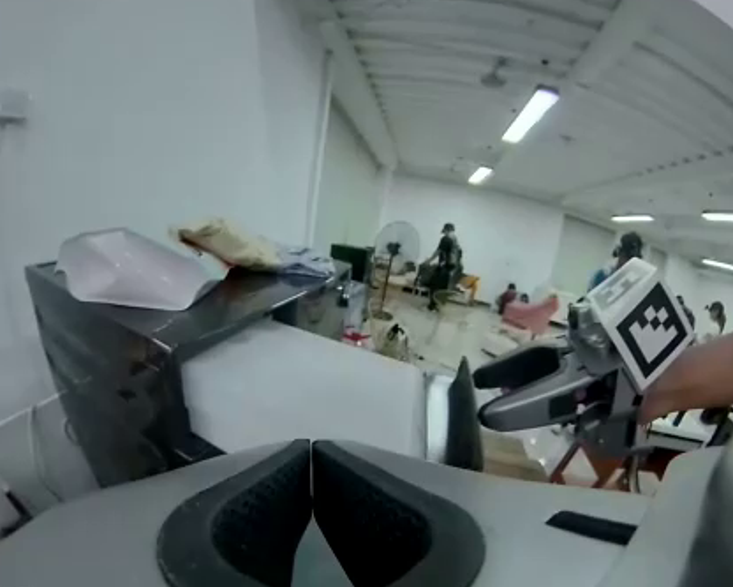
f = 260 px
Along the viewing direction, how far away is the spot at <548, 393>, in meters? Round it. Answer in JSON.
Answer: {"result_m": 0.19}
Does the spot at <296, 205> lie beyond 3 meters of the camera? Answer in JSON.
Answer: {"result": false}
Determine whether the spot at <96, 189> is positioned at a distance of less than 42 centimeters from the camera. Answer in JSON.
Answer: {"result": false}
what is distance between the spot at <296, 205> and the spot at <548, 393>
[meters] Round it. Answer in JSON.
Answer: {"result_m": 1.99}
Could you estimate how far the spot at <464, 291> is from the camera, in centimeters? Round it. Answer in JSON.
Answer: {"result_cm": 534}
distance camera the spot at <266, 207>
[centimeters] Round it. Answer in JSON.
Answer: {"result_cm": 152}
